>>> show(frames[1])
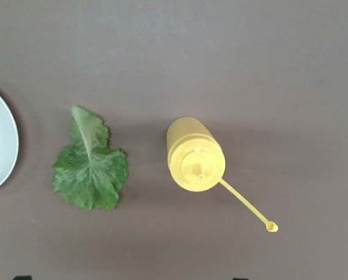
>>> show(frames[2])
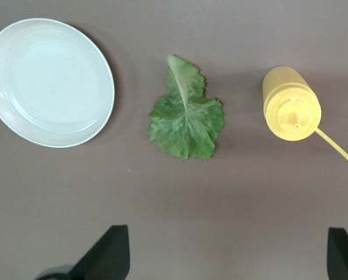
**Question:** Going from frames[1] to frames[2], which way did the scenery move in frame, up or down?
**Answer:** Up

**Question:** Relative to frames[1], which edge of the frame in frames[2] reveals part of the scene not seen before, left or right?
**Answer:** Left

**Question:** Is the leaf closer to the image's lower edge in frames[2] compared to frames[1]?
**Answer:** No

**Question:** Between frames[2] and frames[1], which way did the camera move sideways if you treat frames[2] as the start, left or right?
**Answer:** Right

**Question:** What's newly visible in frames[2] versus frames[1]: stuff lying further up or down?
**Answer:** Down

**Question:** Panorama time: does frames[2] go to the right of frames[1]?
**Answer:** No

